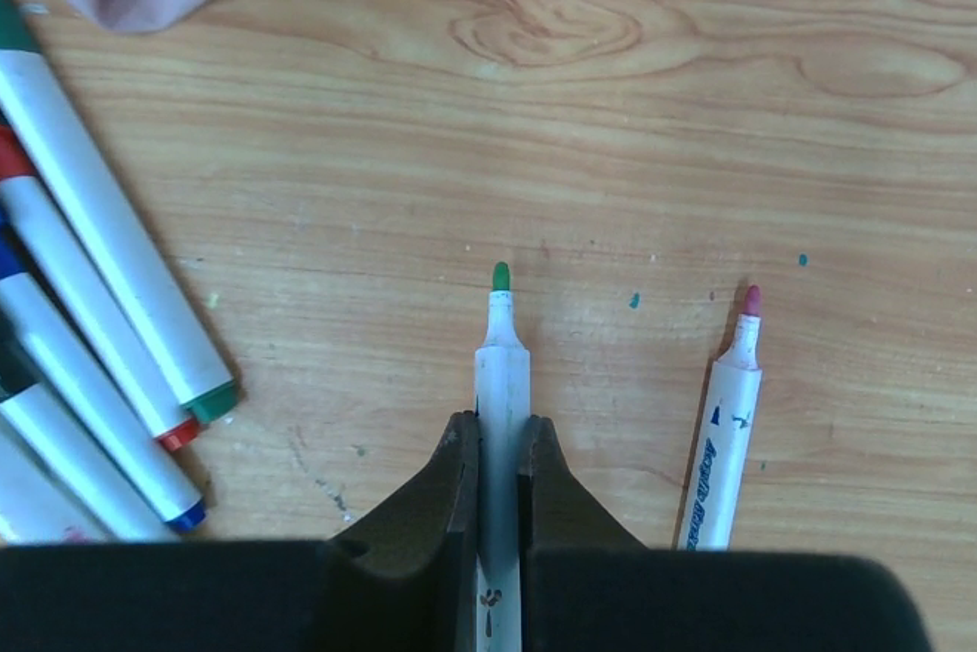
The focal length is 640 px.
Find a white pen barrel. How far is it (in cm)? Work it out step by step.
Pixel: (45, 334)
Edge pixels: (3, 280), (184, 513)
Apparent size = √((184 − 3)² + (513 − 280)²) = 295 px
Real size ≈ 6.6 cm
Distance from the camera = focal length × real size ÷ apparent size = 640 × 6.6 ÷ 295 = 14.3 cm
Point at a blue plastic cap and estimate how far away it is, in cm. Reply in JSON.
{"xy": [193, 514], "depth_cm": 16.1}
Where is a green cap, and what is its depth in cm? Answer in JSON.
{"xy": [215, 403], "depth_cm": 15.5}
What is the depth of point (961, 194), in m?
0.166
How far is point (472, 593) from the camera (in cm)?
10.1
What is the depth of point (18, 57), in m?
0.140
